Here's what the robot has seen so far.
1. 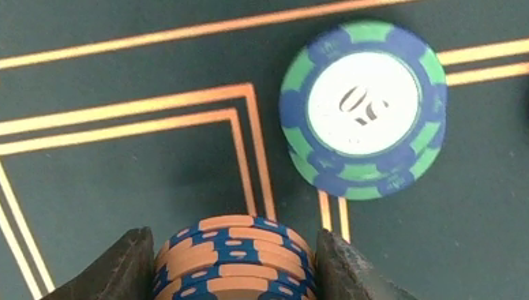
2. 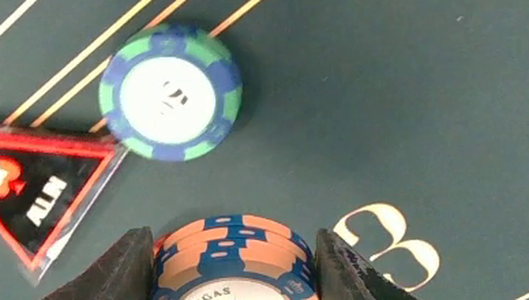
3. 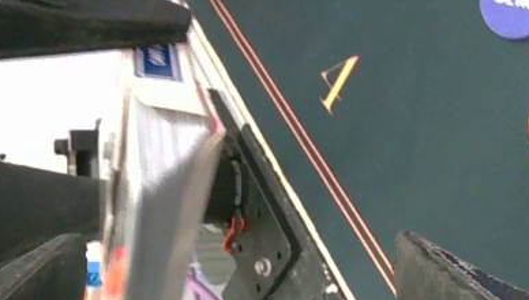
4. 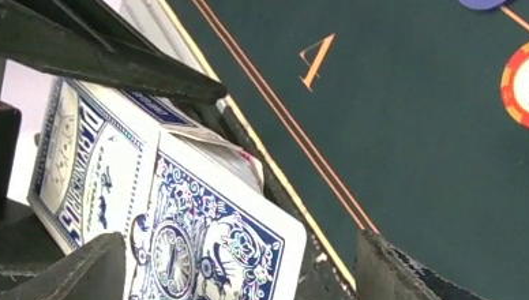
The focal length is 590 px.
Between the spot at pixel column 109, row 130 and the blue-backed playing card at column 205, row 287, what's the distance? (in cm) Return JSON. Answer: {"estimate_cm": 6.1}
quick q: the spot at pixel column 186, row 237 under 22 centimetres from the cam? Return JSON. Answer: {"estimate": true}
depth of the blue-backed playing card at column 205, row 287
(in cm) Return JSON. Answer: {"estimate_cm": 14.2}
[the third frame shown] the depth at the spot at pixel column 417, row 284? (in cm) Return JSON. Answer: {"estimate_cm": 12.6}
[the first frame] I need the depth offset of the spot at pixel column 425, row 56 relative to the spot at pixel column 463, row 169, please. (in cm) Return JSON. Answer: {"estimate_cm": -2.7}
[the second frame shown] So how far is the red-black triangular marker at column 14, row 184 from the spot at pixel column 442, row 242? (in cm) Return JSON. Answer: {"estimate_cm": 14.6}
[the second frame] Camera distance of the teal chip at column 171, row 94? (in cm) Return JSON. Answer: {"estimate_cm": 16.8}
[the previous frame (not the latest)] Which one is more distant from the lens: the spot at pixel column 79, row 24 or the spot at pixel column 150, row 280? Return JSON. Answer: {"estimate": "spot at pixel column 79, row 24"}
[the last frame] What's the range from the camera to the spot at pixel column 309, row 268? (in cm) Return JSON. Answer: {"estimate_cm": 42.9}
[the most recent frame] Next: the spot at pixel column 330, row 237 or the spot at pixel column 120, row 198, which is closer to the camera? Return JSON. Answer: {"estimate": "spot at pixel column 120, row 198"}
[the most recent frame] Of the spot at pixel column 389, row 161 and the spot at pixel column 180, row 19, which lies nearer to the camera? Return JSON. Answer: {"estimate": "spot at pixel column 389, row 161"}
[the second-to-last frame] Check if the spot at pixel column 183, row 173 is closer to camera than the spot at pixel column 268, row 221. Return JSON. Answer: {"estimate": true}
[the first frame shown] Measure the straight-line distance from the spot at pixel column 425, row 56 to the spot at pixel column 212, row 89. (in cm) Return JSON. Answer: {"estimate_cm": 5.2}
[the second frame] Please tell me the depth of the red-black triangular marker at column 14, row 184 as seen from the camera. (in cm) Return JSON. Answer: {"estimate_cm": 18.6}
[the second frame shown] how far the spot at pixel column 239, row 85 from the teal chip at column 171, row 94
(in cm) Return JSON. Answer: {"estimate_cm": 2.0}
